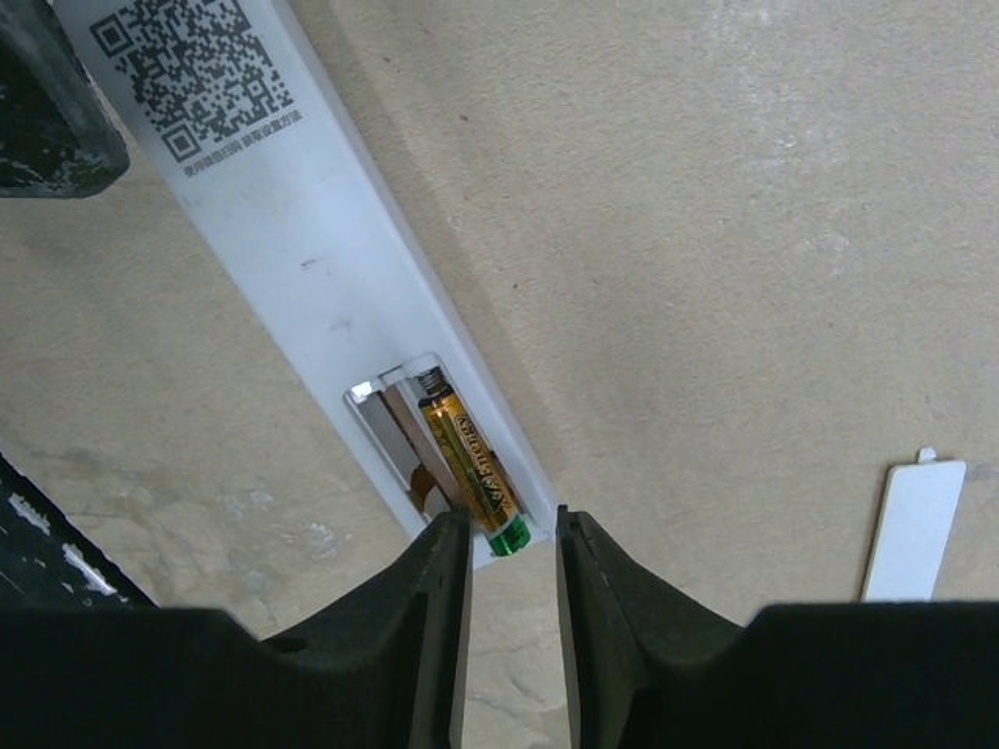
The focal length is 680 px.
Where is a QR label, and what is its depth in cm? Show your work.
Position in the image: (183, 46)
Edges: (140, 105), (257, 36)
Size in the image = sqrt((257 - 140)^2 + (105 - 36)^2) = 136 px
Actual size: about 2.5 cm
Distance = focal length * actual size / size in the image = 680 * 2.5 / 136 = 12.5 cm
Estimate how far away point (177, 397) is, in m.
0.17
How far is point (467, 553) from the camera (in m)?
0.13
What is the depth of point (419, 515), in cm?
16.4
